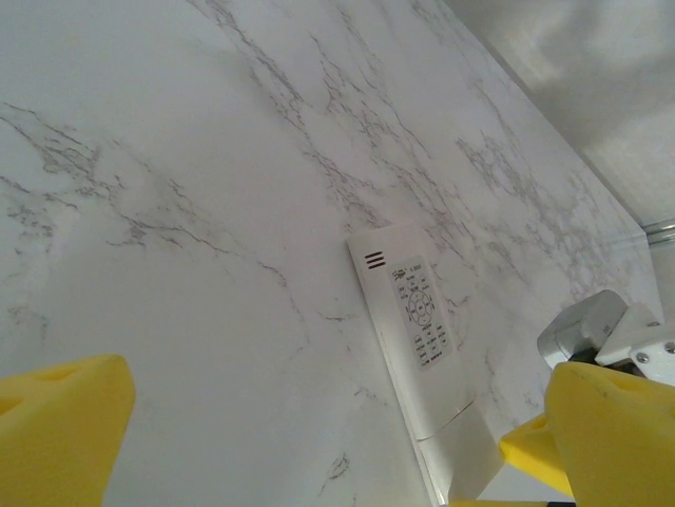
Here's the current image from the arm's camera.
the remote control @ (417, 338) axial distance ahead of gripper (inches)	4.3
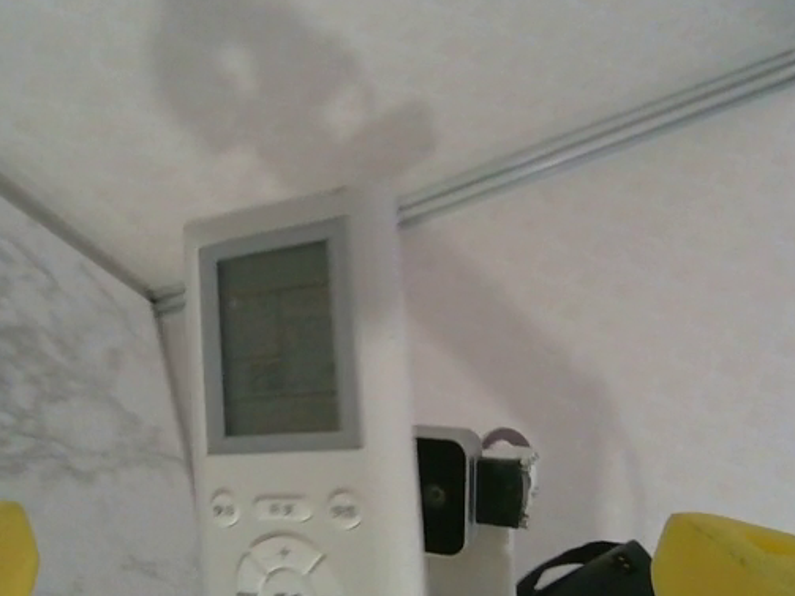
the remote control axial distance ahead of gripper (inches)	1.3
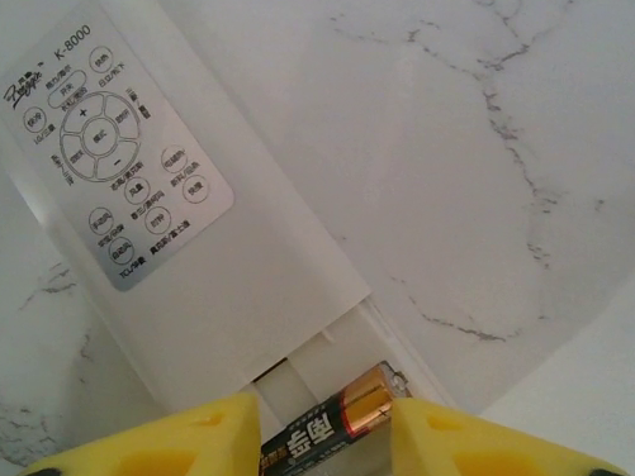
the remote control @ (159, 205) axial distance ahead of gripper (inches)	1.3
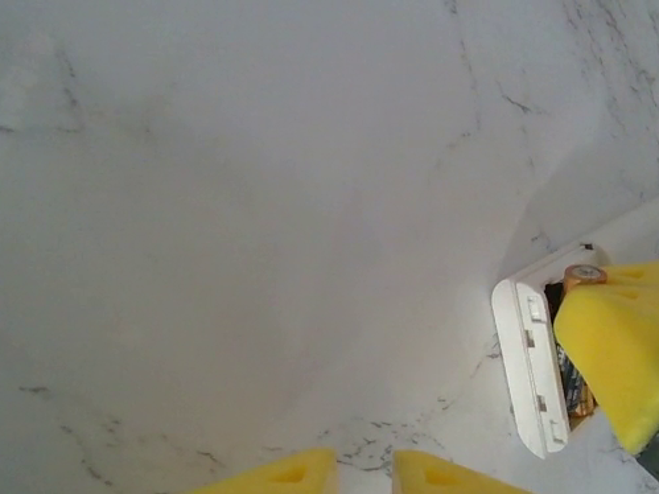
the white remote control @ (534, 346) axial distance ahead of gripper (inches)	2.1
